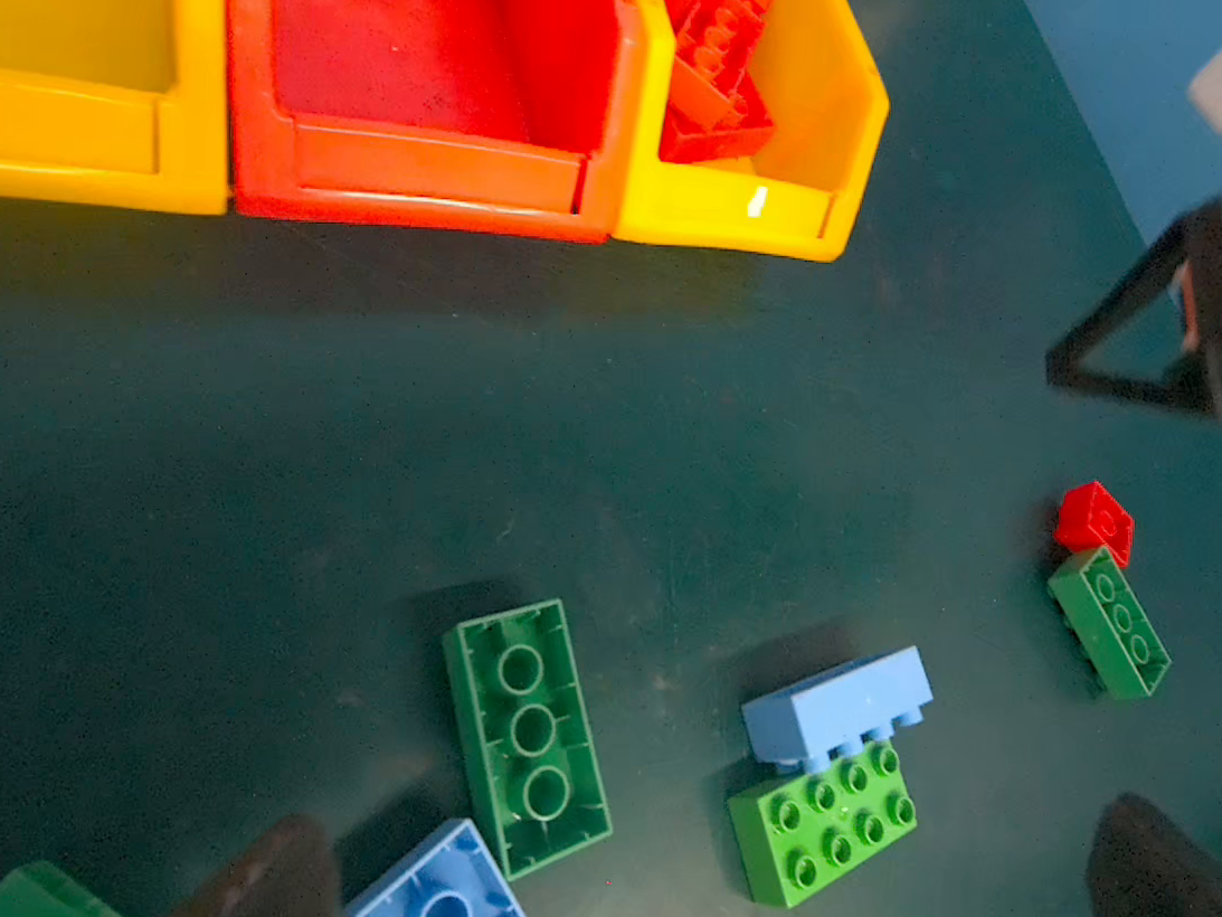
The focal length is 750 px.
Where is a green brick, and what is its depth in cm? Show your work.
Position in the image: (513, 664)
Opposite edges: (464, 755), (588, 727)
Size in pixels = sqrt((588 - 464)**2 + (755 - 727)**2) = 127 px
Physical size ~ 3.5 cm
Depth = focal length * physical size / size in pixels = 750 * 3.5 / 127 = 20.7 cm
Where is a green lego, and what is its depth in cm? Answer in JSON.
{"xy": [1088, 585], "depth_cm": 37.2}
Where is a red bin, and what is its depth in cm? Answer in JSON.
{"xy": [432, 17], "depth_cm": 30.2}
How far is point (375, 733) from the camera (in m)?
0.21
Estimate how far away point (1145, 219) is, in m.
0.64
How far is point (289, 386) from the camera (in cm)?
22.8
